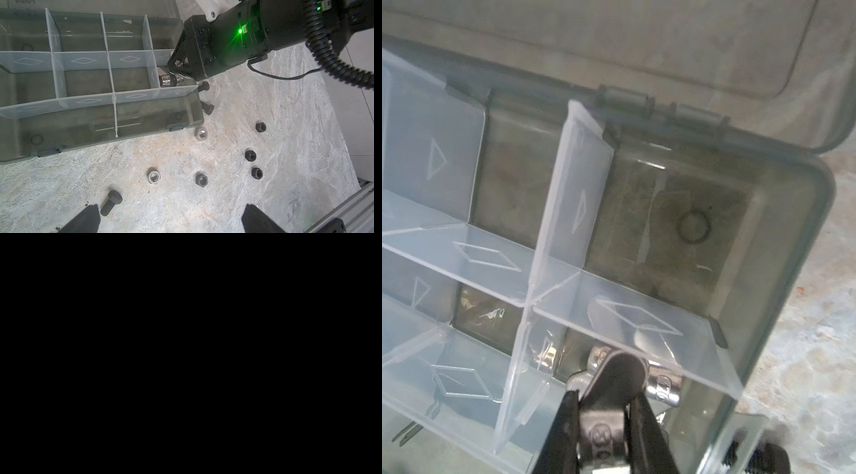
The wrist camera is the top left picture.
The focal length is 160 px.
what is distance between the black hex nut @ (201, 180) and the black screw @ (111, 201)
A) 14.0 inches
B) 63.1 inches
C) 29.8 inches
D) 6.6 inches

D

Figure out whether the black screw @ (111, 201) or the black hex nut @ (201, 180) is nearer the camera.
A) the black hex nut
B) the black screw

B

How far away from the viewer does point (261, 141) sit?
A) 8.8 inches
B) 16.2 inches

B

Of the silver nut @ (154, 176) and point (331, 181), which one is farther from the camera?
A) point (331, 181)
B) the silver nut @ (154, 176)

A

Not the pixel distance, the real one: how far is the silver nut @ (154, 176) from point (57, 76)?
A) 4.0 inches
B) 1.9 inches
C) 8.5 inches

C

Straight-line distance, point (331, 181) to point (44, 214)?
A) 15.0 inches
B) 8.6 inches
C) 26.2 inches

C

